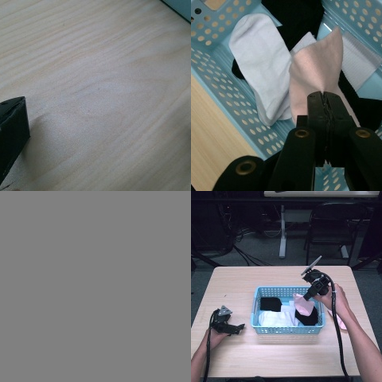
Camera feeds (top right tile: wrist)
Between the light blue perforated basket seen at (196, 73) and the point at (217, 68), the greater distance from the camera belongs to the point at (217, 68).
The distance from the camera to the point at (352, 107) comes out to 23.3 cm.
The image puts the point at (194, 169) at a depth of 30.3 cm.
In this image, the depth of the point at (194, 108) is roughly 31.2 cm.
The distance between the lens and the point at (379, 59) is 23.6 cm.
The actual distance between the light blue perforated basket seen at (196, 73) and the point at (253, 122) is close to 8.8 cm.
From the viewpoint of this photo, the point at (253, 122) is 22.9 cm away.
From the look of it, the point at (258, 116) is 25.4 cm from the camera.
